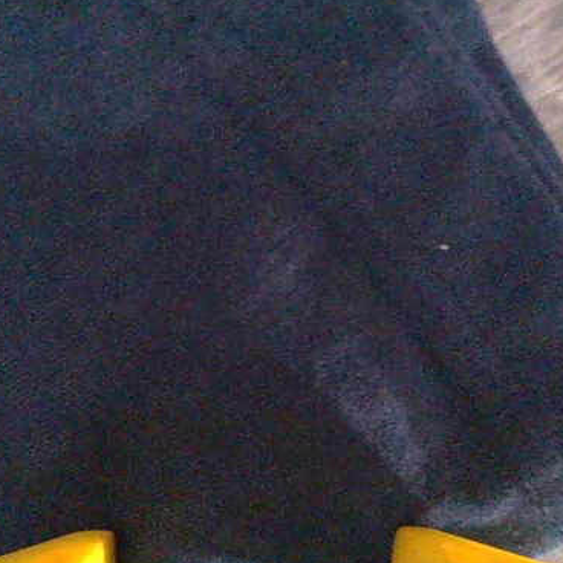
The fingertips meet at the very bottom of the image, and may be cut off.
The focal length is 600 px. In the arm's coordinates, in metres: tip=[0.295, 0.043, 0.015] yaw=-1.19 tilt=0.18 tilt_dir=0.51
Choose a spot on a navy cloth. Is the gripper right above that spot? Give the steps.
Navy cloth: at (221, 266)
Spot straight below the gripper: (258, 550)
Error right in the image ≈ -0.006 m
Error up in the image ≈ 0.045 m
Image right, in the arm's axes = (cos(yaw), sin(yaw)) = (cos(-1.19), sin(-1.19)) = (0.372, -0.928)
Image up, in the arm's axes = (-sin(yaw), cos(yaw)) = (0.928, 0.372)
Move = error right × image right + error up × image up = -0.006 × (0.372, -0.928) + 0.045 × (0.928, 0.372) = (0.040, 0.022) m
Goal = tip + move = (0.295, 0.043) + (0.040, 0.022) = (0.335, 0.065) m
Length of the move = √(0.040² + 0.022²) = 0.046 m
Lined up (within 0.02 m)? 0.046 ≥ 0.02, so no
